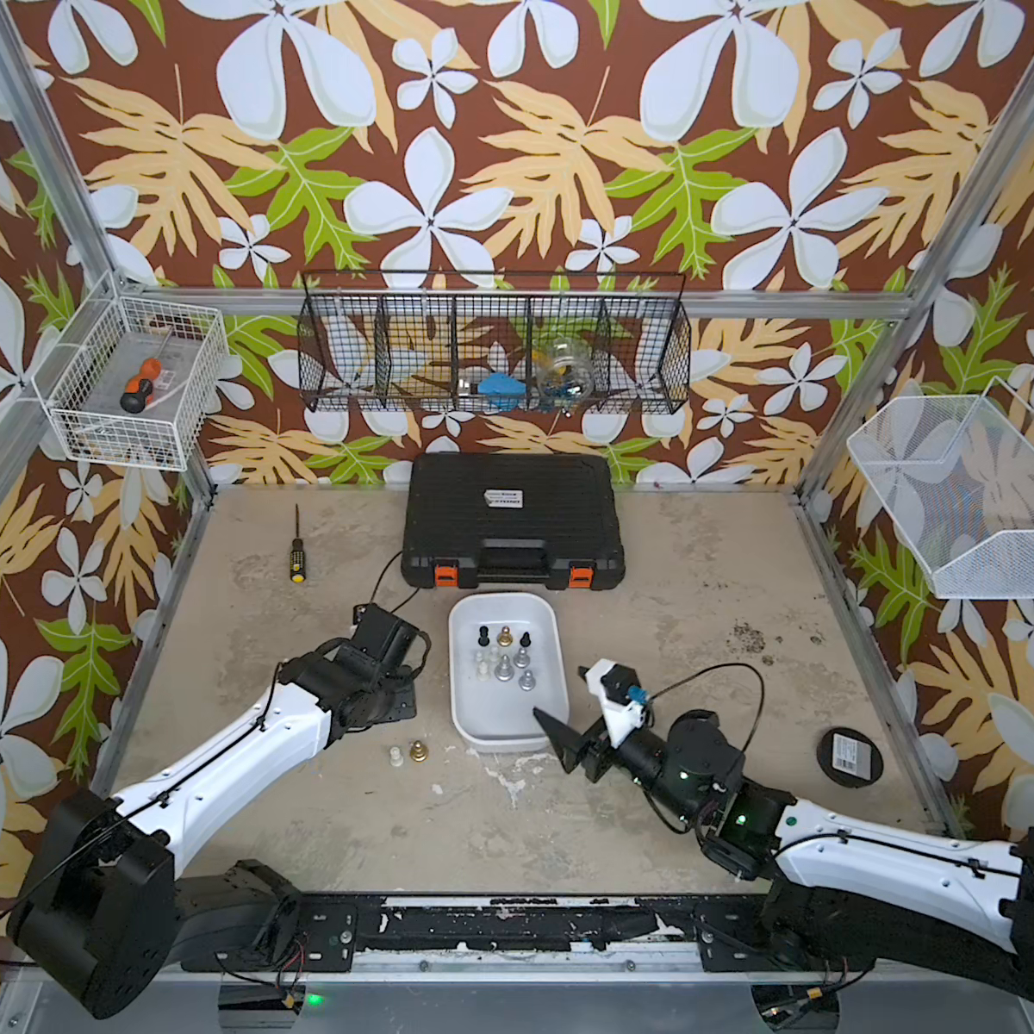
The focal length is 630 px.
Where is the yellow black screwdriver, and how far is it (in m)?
(297, 551), 1.112 m
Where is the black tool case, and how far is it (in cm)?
(501, 518), 110.7 cm
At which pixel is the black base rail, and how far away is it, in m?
(533, 933), 0.765 m
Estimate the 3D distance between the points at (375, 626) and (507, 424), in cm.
60.2
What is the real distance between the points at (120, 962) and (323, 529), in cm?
82.7
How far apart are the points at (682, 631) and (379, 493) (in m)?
0.627
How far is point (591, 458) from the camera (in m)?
1.190
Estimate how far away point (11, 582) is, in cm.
73.8
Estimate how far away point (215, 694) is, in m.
0.968
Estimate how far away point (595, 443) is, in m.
1.181
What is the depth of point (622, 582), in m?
1.065
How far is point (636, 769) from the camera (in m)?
0.680
